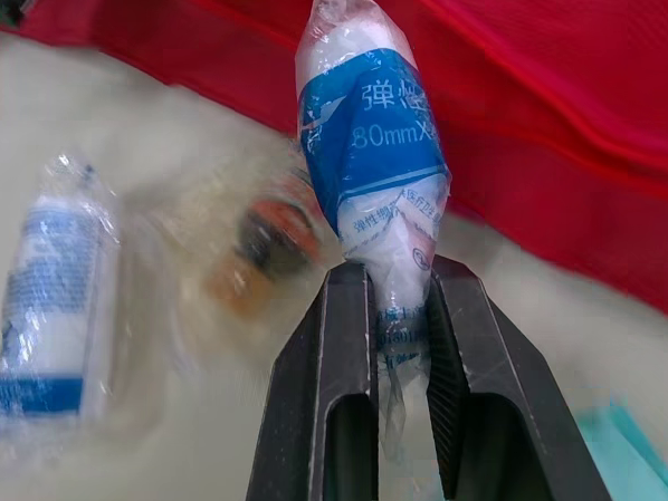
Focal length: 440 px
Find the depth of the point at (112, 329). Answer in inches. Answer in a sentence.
The depth of the point at (112, 329) is 5.2 in.
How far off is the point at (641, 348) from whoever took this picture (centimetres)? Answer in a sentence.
From the lens, the point at (641, 348) is about 12.7 cm away.
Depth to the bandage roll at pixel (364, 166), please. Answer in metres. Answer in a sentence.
From where the picture was taken, the bandage roll at pixel (364, 166) is about 0.088 m away.
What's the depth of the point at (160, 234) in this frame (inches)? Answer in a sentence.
The z-distance from the camera to the point at (160, 234) is 5.8 in.
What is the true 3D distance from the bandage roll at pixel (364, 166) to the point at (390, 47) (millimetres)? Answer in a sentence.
Measured point to point, the bandage roll at pixel (364, 166) and the point at (390, 47) are 32 mm apart.
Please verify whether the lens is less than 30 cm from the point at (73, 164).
yes
